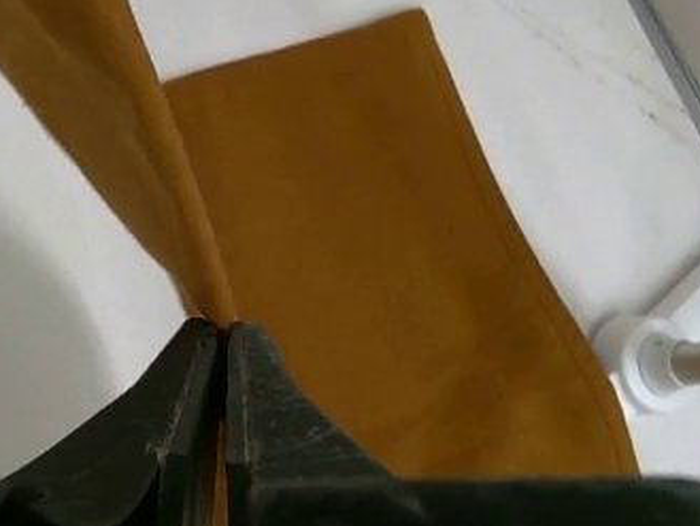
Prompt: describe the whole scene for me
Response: a dark two-fingered gripper is pinching a fold of brownish-orange fabric, with the rest of the fabric spread out on a white surface. there are faint marbled streaks on the surface near the top right. a white round fitting with a pinkish-beige part is at the right edge.

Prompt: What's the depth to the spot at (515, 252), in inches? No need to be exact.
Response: I'd say 20 inches.

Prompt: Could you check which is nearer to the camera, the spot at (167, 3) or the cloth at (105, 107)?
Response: The cloth at (105, 107) is closer to the camera.

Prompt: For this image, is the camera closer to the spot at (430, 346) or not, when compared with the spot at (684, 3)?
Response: yes

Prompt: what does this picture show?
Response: a close-up of a black gripper holding part of a brownish-orange piece of fabric over a white surface.

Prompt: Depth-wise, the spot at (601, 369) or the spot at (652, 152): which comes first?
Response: The spot at (601, 369), it seems.

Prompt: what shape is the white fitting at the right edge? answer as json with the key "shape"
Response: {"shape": "round"}

